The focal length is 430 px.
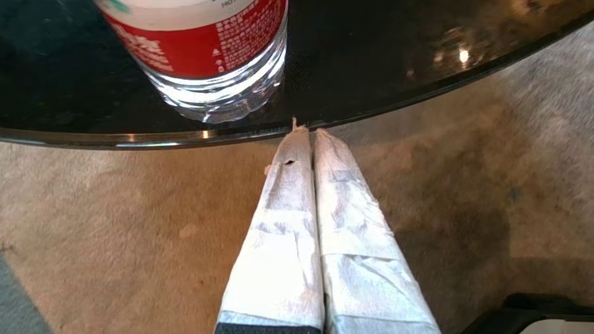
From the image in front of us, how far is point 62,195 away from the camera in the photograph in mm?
633

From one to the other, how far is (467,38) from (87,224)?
0.592 meters

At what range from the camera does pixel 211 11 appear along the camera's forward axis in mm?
113

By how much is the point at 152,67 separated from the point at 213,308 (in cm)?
52.6

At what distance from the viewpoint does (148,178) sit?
645 millimetres

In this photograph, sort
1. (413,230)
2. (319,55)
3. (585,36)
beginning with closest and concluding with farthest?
(319,55)
(413,230)
(585,36)

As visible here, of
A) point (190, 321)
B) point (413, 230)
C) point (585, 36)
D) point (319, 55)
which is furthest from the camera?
point (585, 36)

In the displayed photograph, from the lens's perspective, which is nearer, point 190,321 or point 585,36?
point 190,321

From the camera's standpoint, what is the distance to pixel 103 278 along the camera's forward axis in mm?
612

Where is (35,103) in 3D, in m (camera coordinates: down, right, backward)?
(-0.032, -0.134, -0.208)

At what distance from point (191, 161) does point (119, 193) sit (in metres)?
0.120

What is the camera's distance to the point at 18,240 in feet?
2.026

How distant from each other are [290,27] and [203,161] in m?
0.461

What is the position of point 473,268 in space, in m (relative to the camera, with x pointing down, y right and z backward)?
(0.151, 0.260, -0.649)

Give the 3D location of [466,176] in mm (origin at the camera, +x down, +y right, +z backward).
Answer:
(16, 260, -674)

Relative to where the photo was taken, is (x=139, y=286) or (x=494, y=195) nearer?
(x=139, y=286)

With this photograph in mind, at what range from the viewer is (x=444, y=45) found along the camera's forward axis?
0.742 ft

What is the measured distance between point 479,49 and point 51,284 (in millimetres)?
642

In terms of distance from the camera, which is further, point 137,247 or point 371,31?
point 137,247

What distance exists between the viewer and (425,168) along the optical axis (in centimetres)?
67.4

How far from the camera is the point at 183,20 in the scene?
114 mm

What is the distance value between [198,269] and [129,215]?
0.444 feet

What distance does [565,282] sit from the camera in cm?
65.1
